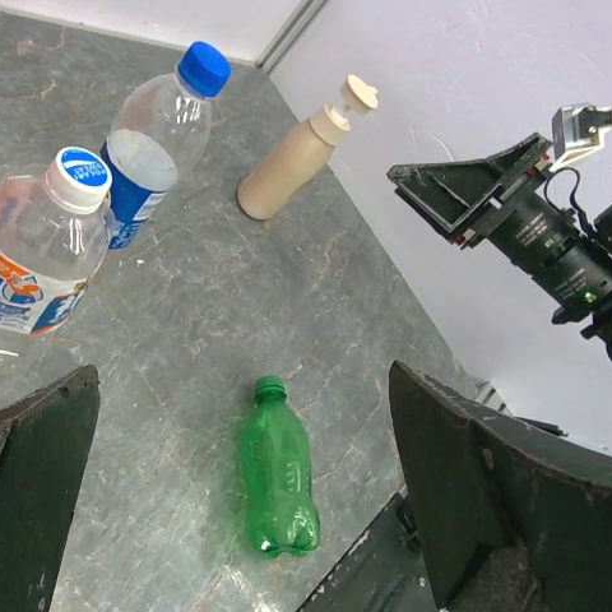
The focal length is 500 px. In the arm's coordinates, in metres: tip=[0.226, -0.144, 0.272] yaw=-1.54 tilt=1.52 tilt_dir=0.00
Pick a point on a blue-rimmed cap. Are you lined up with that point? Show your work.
Blue-rimmed cap: at (79, 174)
Going straight down, the gripper lands at: (13, 540)
Offset right in the image ~ -0.052 m, after correcting for the viewing angle (in raw pixels, the point is right of the landing spot)
Offset up in the image ~ 0.128 m
Image right, in the arm's axes = (cos(yaw), sin(yaw)) = (cos(-1.54), sin(-1.54)) = (0.031, -1.000)
Image up, in the arm's axes = (-sin(yaw), cos(yaw)) = (1.000, 0.031)
Move = offset right * image right + offset up * image up = -0.052 * (0.031, -1.000) + 0.128 * (1.000, 0.031) = (0.126, 0.056) m
New position = tip + move = (0.226, -0.144) + (0.126, 0.056) = (0.352, -0.088) m
Distance to move = sqrt(0.126**2 + 0.056**2) = 0.138 m
Lined up (within 0.02 m)? 0.138 >= 0.02, so no
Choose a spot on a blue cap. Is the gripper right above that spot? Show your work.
Blue cap: at (204, 64)
Going straight down, the gripper lands at: (13, 540)
Offset right in the image ~ -0.008 m, after correcting for the viewing angle (in raw pixels, the point is right of the landing spot)
Offset up in the image ~ 0.225 m
Image right, in the arm's axes = (cos(yaw), sin(yaw)) = (cos(-1.54), sin(-1.54)) = (0.031, -1.000)
Image up, in the arm's axes = (-sin(yaw), cos(yaw)) = (1.000, 0.031)
Move = offset right * image right + offset up * image up = -0.008 * (0.031, -1.000) + 0.225 * (1.000, 0.031) = (0.225, 0.015) m
New position = tip + move = (0.226, -0.144) + (0.225, 0.015) = (0.451, -0.129) m
Distance to move = sqrt(0.225**2 + 0.015**2) = 0.225 m
Lined up (within 0.02 m)? 0.225 >= 0.02, so no
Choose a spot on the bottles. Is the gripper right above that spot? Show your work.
Bottles: at (277, 466)
Going straight down, the gripper lands at: (13, 540)
Offset right in the image ~ 0.186 m
Offset up in the image ~ 0.074 m
Image right, in the arm's axes = (cos(yaw), sin(yaw)) = (cos(-1.54), sin(-1.54)) = (0.031, -1.000)
Image up, in the arm's axes = (-sin(yaw), cos(yaw)) = (1.000, 0.031)
Move = offset right * image right + offset up * image up = 0.186 * (0.031, -1.000) + 0.074 * (1.000, 0.031) = (0.080, -0.184) m
New position = tip + move = (0.226, -0.144) + (0.080, -0.184) = (0.306, -0.328) m
Distance to move = sqrt(0.080**2 + (-0.184)**2) = 0.201 m
Lined up (within 0.02 m)? 0.201 >= 0.02, so no
